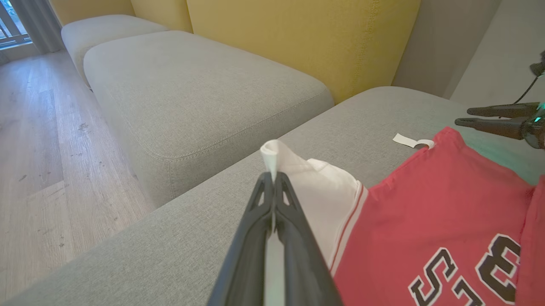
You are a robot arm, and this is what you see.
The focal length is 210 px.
Operator: What distance separates the point at (170, 151) from the camera in meters? Answer in a sentence.
Robot: Seen from the camera, the point at (170, 151) lies at a depth of 0.410 metres.
Operator: What distance separates the point at (176, 268) from the camera in meters? Answer in a sentence.
Robot: Seen from the camera, the point at (176, 268) lies at a depth of 0.210 metres.
Operator: What distance separates the point at (102, 156) from the camera in meters? Answer in a sentence.
Robot: Seen from the camera, the point at (102, 156) lies at a depth of 0.909 metres.
Operator: What distance separates the point at (249, 185) from the camera in meters? Answer in a sentence.
Robot: Seen from the camera, the point at (249, 185) lies at a depth of 0.294 metres.
Operator: What distance separates the point at (391, 253) from the camera in meters? Answer in a sentence.
Robot: Seen from the camera, the point at (391, 253) lies at a depth of 0.207 metres.
Operator: What distance separates the point at (317, 55) from the camera in meters? Answer in a sentence.
Robot: Seen from the camera, the point at (317, 55) lies at a depth of 0.675 metres.
